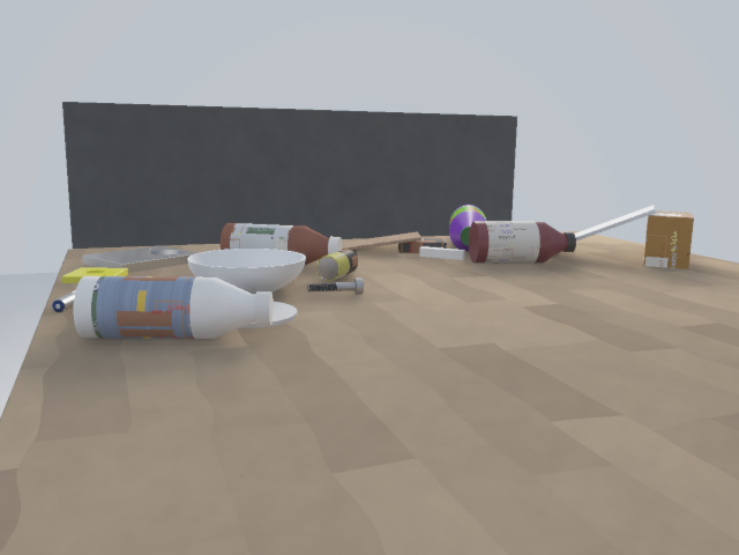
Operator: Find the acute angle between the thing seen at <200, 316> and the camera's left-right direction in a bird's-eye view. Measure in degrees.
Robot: Approximately 2 deg.
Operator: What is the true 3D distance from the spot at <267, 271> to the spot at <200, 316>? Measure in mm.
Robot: Approximately 177 mm.
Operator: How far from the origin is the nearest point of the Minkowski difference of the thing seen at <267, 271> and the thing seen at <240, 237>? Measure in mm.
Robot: Approximately 82 mm.
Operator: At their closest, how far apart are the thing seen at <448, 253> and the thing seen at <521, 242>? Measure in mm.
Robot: Approximately 7 mm.
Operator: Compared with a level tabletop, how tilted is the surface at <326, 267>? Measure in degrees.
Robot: Approximately 90 deg.
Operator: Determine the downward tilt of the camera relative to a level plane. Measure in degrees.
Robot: Approximately 11 deg.
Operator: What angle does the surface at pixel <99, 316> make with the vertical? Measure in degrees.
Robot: Approximately 3 deg.
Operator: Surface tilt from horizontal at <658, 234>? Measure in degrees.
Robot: Approximately 90 deg.
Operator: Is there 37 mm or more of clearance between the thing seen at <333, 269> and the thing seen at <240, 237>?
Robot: Nope.
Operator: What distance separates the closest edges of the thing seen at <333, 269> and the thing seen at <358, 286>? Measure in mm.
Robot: Approximately 63 mm.
